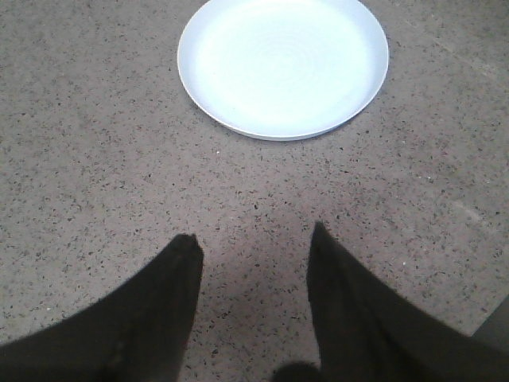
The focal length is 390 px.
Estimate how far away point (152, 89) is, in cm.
35.5
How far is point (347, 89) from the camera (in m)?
0.339
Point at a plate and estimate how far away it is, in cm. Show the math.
Location: (278, 69)
Opposite edges: (179, 70), (386, 70)
Span in the image = 386 − 179 = 207 px
Actual span ≈ 17.7 cm
Distance from the camera = focal length × actual span / span in the image = 390 × 17.7 / 207 = 33.3 cm
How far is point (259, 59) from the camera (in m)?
0.361
